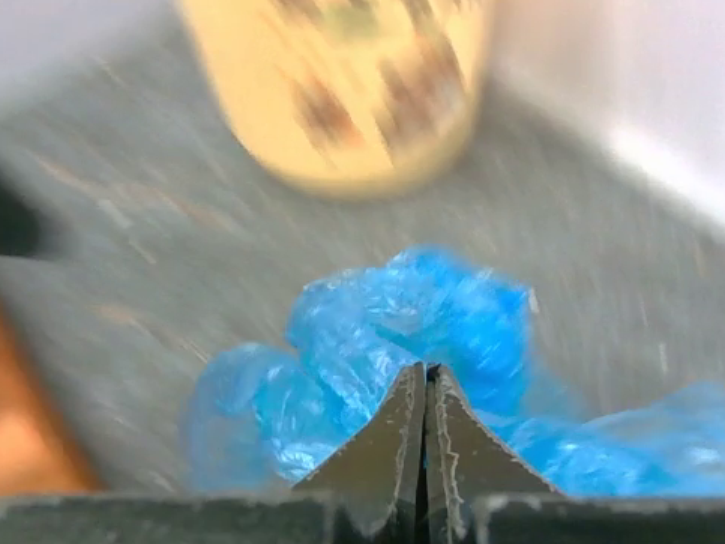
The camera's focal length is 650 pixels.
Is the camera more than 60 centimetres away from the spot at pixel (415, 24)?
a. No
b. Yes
a
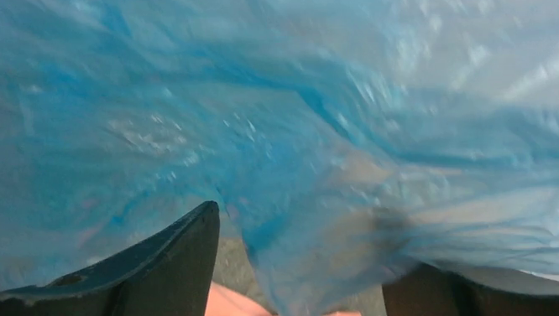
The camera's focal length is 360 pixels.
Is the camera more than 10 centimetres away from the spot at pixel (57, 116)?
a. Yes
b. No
a
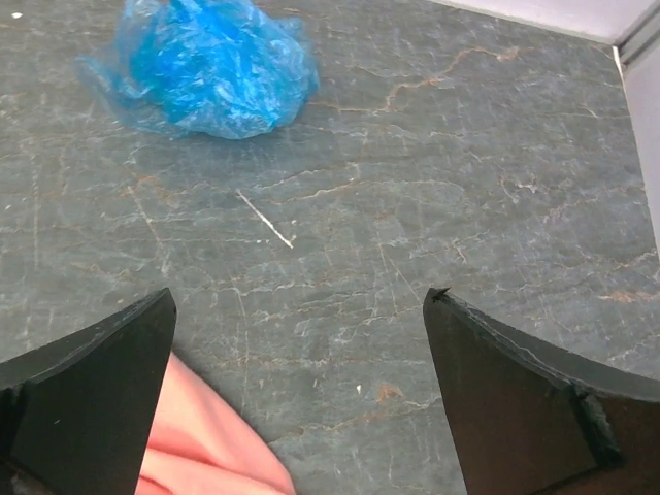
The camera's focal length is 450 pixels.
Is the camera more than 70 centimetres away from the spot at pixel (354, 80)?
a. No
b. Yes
a
